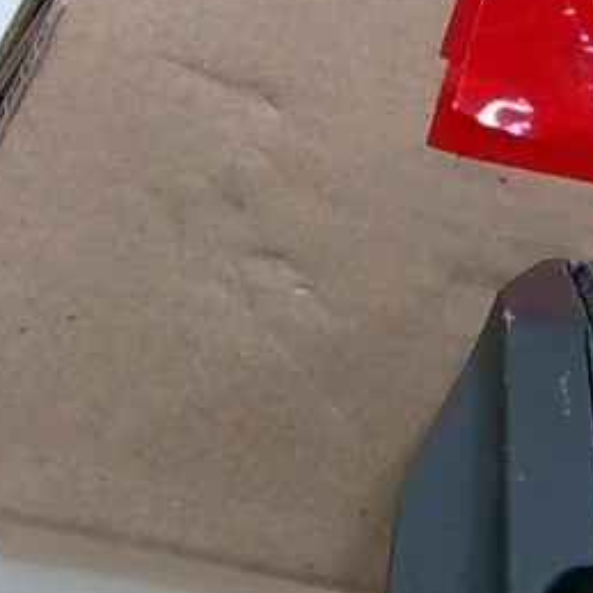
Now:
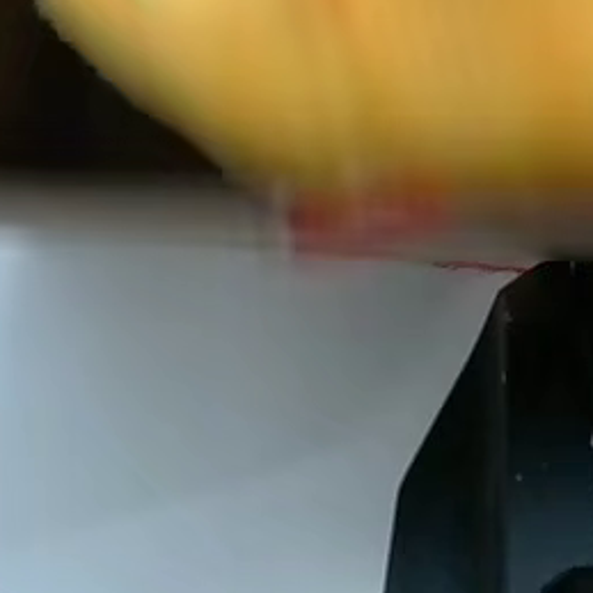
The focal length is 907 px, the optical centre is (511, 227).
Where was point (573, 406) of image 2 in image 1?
on the gripper
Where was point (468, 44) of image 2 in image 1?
out of view
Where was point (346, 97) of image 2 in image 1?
out of view
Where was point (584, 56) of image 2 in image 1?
out of view
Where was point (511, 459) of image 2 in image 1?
on the gripper
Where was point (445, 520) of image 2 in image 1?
on the gripper
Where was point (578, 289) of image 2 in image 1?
on the gripper
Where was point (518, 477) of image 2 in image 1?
on the gripper
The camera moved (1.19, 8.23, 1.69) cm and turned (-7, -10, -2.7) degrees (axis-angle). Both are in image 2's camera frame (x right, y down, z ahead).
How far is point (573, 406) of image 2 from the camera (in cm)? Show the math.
In image 1: it moves with the camera, so can't triangulate
Depth by eye ≈ 6.7 cm
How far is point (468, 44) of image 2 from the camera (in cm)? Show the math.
In image 1: out of view, so can't triangulate
Depth by eye ≈ 6.3 cm
